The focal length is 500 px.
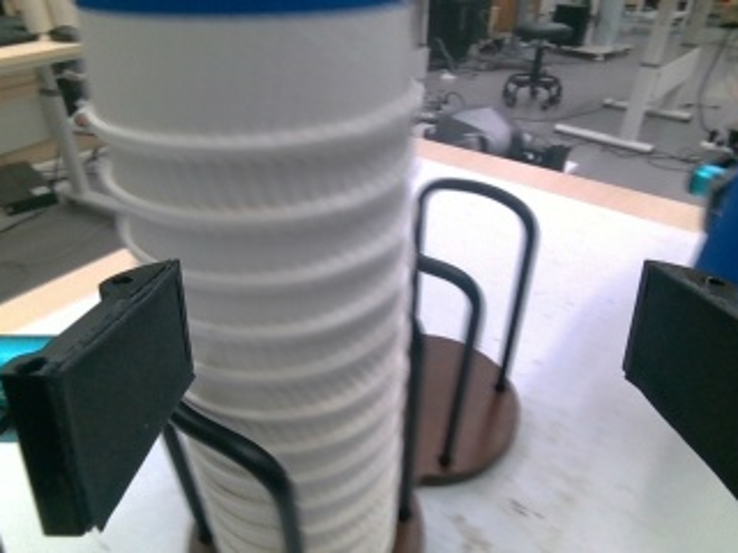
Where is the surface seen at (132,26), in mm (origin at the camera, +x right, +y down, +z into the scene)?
(-40, -42, 83)

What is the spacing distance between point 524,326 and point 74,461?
1.124 ft

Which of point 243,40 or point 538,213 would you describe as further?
point 538,213

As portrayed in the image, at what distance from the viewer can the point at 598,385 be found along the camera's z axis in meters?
0.323

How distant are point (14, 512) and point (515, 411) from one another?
10.50 inches

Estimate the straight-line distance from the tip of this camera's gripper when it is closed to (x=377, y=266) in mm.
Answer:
14

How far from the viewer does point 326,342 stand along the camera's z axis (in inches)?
4.86

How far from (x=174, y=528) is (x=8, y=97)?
1.839 metres

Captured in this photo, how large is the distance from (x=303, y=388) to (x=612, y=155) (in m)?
2.617

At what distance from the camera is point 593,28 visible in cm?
384.6

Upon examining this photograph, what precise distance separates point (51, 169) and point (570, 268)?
2271 millimetres

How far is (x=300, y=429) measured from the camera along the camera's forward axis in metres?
0.137

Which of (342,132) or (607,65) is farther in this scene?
(607,65)

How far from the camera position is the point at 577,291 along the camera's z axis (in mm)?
408

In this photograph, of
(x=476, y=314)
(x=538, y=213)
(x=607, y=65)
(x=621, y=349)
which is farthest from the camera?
(x=607, y=65)

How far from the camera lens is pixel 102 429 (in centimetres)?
6.8

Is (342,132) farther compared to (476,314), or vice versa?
(476,314)

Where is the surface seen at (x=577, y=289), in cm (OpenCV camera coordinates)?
(17.0, 1.0, 41.0)

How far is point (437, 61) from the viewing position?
11.960 feet

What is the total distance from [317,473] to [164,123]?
10.8 centimetres

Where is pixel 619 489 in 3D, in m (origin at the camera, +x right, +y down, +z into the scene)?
(0.131, 0.112, 0.262)

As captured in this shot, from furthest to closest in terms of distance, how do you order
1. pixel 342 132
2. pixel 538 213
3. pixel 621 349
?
pixel 538 213, pixel 621 349, pixel 342 132

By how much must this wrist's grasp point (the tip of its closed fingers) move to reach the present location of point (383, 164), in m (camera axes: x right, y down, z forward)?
(-0.005, -0.032, -0.005)

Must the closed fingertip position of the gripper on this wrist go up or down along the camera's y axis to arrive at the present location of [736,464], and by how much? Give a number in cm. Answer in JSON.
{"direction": "down", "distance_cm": 2.1}

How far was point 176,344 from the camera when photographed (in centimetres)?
8.9

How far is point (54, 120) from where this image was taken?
167.0 centimetres

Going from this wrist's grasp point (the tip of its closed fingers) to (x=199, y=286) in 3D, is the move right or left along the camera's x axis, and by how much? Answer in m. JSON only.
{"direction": "left", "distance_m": 0.045}
